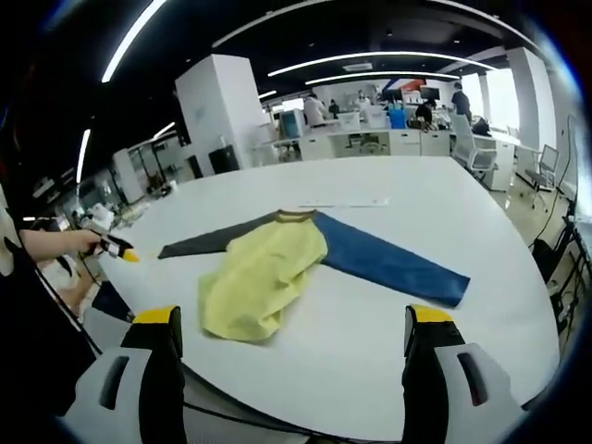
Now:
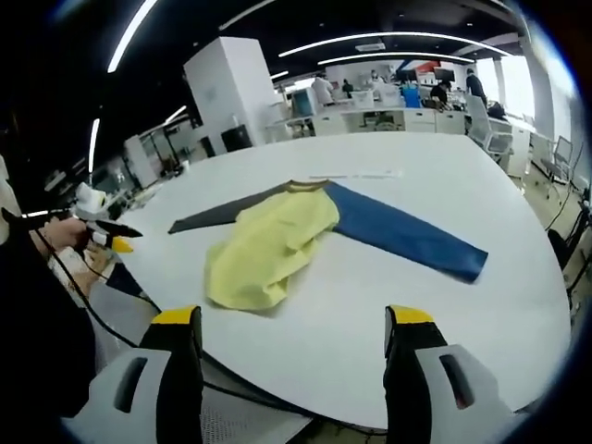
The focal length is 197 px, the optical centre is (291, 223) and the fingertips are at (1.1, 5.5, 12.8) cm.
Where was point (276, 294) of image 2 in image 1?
[271, 326]
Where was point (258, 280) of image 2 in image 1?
[252, 312]
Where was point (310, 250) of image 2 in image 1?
[300, 283]
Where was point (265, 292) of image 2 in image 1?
[260, 325]
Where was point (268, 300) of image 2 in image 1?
[263, 331]
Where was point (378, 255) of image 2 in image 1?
[366, 287]
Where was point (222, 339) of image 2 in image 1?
[219, 367]
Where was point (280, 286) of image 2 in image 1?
[274, 318]
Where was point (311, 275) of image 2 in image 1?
[302, 306]
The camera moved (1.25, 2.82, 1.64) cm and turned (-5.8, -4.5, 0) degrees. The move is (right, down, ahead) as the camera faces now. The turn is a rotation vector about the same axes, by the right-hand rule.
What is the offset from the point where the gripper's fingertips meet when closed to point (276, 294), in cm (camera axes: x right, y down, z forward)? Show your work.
Same point in image 1: (271, 326)
Lens distortion: too large to triangulate
Depth by eye ≈ 28.4 cm
Right of the camera ≈ -2.3 cm
Down from the camera ≈ 10.9 cm
Offset = (right, down, depth) - fingertips = (-2.3, 10.9, 28.4) - (1.1, 5.5, 12.8) = (-3.4, 5.4, 15.6) cm
Between the fingers? no
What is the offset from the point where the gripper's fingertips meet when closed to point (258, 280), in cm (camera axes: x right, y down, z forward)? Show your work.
Same point in image 1: (252, 312)
Lens distortion: too large to triangulate
Depth by eye ≈ 31.0 cm
Right of the camera ≈ -5.5 cm
Down from the camera ≈ 9.5 cm
Offset = (right, down, depth) - fingertips = (-5.5, 9.5, 31.0) - (1.1, 5.5, 12.8) = (-6.6, 4.0, 18.2) cm
Between the fingers? no
